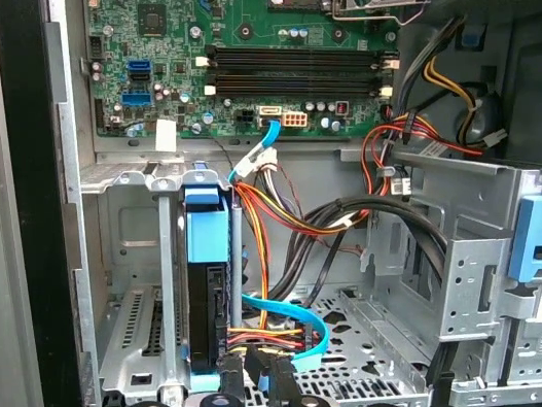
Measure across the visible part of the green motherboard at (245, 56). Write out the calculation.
True size ≈ 23.7 cm
Opposite edges: (89, 56), (395, 56)
Size in the image = 395 − 89 = 306 px
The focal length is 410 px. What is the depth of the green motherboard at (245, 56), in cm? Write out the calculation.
Distance from the camera = focal length × true size / size in the image = 410 × 23.7 / 306 = 31.8 cm
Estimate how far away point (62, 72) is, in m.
0.173
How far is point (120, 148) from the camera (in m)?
0.341
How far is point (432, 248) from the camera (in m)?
0.267
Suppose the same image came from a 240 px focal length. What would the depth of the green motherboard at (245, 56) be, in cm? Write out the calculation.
Distance from the camera = focal length × true size / size in the image = 240 × 23.7 / 306 = 18.6 cm
